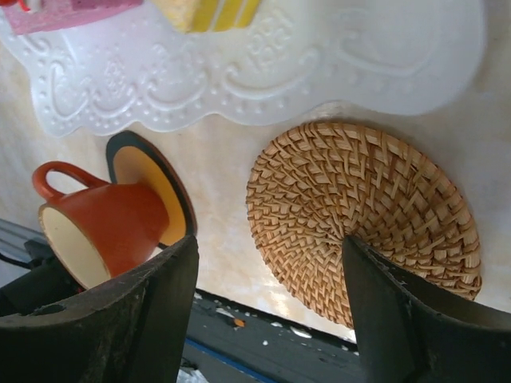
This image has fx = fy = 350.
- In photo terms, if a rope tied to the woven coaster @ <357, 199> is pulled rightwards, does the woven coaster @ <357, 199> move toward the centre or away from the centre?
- Away from the centre
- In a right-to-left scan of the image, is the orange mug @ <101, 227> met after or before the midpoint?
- After
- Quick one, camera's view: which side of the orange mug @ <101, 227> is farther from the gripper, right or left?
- Left
